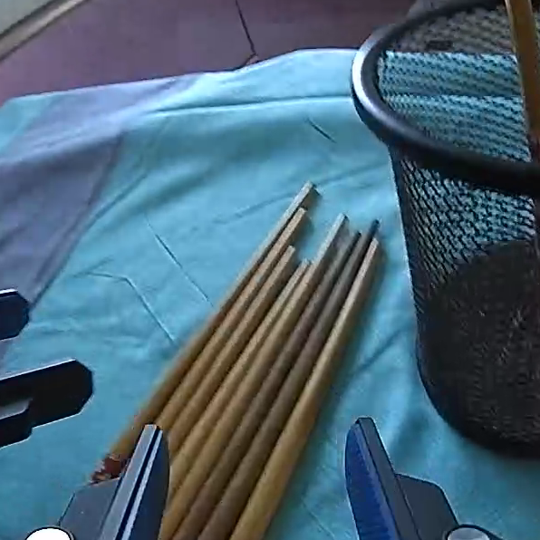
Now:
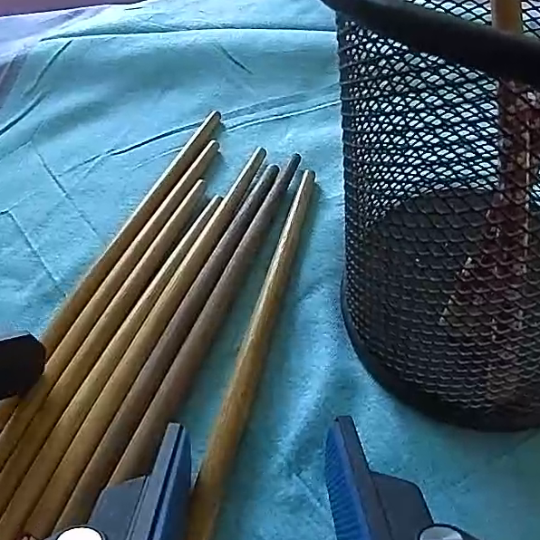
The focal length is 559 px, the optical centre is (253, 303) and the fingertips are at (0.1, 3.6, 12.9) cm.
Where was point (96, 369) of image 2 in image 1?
[207, 411]
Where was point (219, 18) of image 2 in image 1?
[305, 88]
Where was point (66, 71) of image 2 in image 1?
[168, 145]
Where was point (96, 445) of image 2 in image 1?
[205, 471]
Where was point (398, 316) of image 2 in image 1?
[458, 366]
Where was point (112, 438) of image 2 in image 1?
[220, 469]
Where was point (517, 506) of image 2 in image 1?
out of view
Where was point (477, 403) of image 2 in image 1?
[527, 437]
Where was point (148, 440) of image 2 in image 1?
[249, 472]
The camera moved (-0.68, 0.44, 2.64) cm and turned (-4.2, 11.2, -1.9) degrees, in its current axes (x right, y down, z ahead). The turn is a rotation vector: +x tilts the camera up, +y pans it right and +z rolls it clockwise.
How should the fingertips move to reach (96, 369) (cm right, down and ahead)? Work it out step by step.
Match in image 1: (207, 411)
Lens distortion: small
Without the rotation = (207, 411) rotated by (4.2, -11.2, 1.9) degrees = (92, 369)
Disparity in x = 92 - 96 = -4 px, too small to triangulate
Depth ≈ 14.0 cm
Right of the camera ≈ -4.1 cm
Down from the camera ≈ 1.7 cm
From the fingertips = (right, down, depth) - fingertips = (-4.1, 1.7, 14.0) - (0.1, 3.6, 12.9) = (-4.2, -1.9, 1.1) cm
Between the fingers? no
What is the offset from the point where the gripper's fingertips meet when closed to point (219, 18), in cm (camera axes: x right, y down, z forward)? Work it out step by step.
Match in image 1: (305, 88)
Lens distortion: too large to triangulate
Depth ≈ 25.4 cm
Right of the camera ≈ -1.7 cm
Down from the camera ≈ -14.3 cm
From the fingertips = (right, down, depth) - fingertips = (-1.7, -14.3, 25.4) - (0.1, 3.6, 12.9) = (-1.8, -17.9, 12.5) cm
Between the fingers? no
